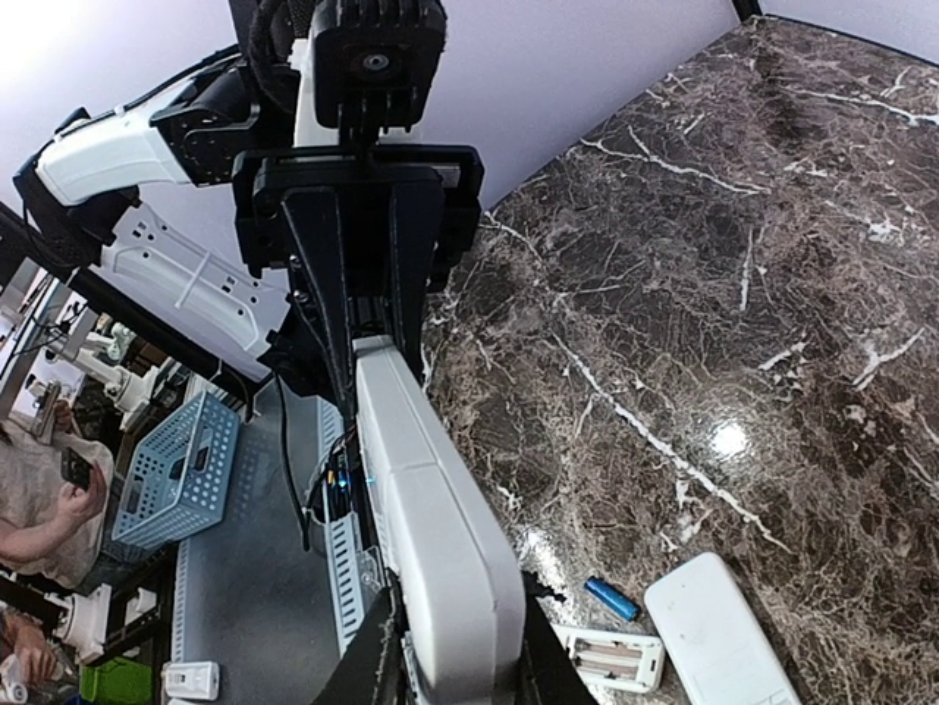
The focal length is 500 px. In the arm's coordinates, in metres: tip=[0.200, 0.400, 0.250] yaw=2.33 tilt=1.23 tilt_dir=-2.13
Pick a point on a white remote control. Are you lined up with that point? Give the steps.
White remote control: pixel (719, 649)
Going straight down, the gripper lands at: (457, 608)
Error right in the image ≈ 0.020 m
Error up in the image ≈ -0.005 m
Image right, in the arm's axes = (cos(yaw), sin(yaw)) = (cos(2.33), sin(2.33)) = (-0.688, 0.725)
Image up, in the arm's axes = (-sin(yaw), cos(yaw)) = (-0.725, -0.688)
Move = error right × image right + error up × image up = 0.020 × (-0.688, 0.725) + (-0.005) × (-0.725, -0.688) = (-0.010, 0.018) m
Goal = tip + move = (0.200, 0.400) + (-0.010, 0.018) = (0.190, 0.418) m
Distance to move = √((-0.010)² + 0.018²) = 0.021 m
Lined up (within 0.02 m)? 0.021 ≥ 0.02, so no
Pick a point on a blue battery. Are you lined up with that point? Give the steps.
Blue battery: pixel (597, 588)
Going straight down, the gripper lands at: (457, 608)
Error right in the image ≈ -0.054 m, ignoring height (the point only appears right of the landing spot because of the viewpoint)
Error up in the image ≈ 0.054 m
Image right, in the arm's axes = (cos(yaw), sin(yaw)) = (cos(2.33), sin(2.33)) = (-0.688, 0.725)
Image up, in the arm's axes = (-sin(yaw), cos(yaw)) = (-0.725, -0.688)
Move = error right × image right + error up × image up = -0.054 × (-0.688, 0.725) + 0.054 × (-0.725, -0.688) = (-0.002, -0.076) m
Goal = tip + move = (0.200, 0.400) + (-0.002, -0.076) = (0.198, 0.324) m
Distance to move = √((-0.002)² + (-0.076)²) = 0.076 m
Lined up (within 0.02 m)? 0.076 ≥ 0.02, so no
